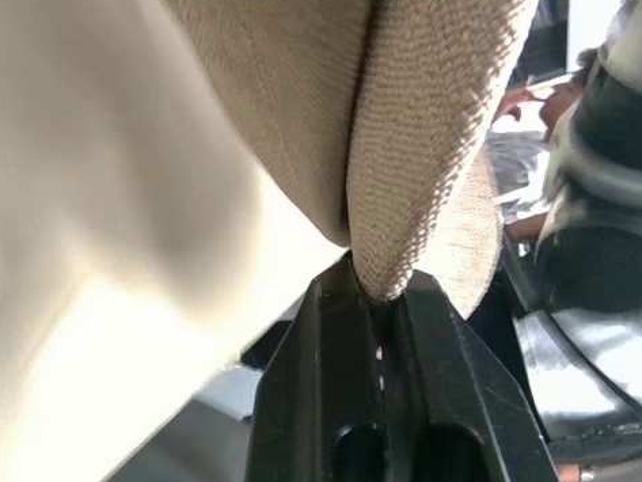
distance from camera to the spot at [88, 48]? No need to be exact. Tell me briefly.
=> About 6 inches from the camera.
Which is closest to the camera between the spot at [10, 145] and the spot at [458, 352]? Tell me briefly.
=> Going with the spot at [458, 352].
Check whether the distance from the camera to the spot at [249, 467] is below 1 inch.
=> no
